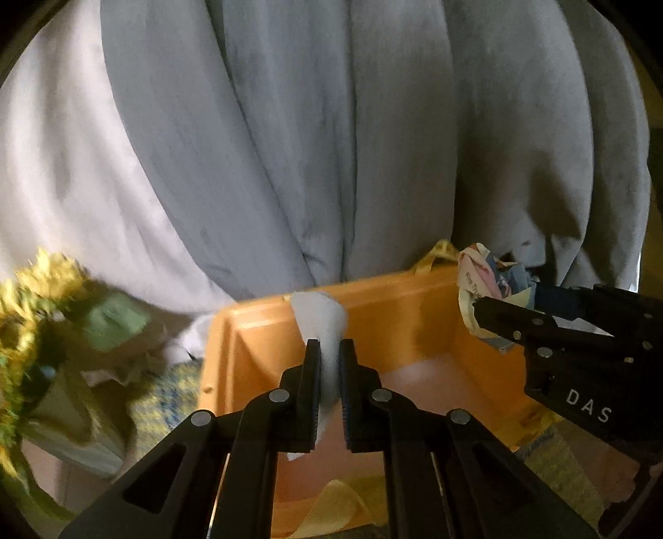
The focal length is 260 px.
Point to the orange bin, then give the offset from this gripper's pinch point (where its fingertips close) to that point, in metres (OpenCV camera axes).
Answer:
(257, 353), offset (-0.069, 0.035, 0.108)

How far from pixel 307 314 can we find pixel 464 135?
0.267m

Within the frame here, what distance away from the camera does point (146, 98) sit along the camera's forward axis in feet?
0.409

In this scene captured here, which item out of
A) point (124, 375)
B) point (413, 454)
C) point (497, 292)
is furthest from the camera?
point (124, 375)

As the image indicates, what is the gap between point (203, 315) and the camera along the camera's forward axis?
33.2 centimetres

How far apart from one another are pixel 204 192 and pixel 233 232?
4.6cm

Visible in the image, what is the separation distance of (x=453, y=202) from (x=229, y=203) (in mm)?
218

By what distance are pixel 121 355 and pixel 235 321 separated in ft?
0.868

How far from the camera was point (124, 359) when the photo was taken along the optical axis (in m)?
0.298

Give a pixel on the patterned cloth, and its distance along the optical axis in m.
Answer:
(485, 276), 0.138 m

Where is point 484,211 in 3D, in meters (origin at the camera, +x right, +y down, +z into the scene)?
(0.196, -0.089, 0.269)

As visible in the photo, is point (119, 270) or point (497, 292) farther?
point (119, 270)

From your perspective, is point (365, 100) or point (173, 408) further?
point (173, 408)

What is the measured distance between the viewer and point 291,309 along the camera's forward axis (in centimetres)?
22.9

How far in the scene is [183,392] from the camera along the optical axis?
0.263 metres

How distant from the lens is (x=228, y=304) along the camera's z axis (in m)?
0.337

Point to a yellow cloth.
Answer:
(332, 502)

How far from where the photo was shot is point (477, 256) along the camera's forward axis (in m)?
0.145

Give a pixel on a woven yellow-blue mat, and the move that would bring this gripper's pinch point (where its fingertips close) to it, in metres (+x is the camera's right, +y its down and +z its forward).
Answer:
[166, 398], offset (-0.203, 0.112, 0.118)

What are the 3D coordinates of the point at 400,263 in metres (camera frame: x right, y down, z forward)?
(0.075, -0.020, 0.257)

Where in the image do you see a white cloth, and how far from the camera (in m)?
(321, 321), 0.138 m

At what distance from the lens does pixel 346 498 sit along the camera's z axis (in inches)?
3.14
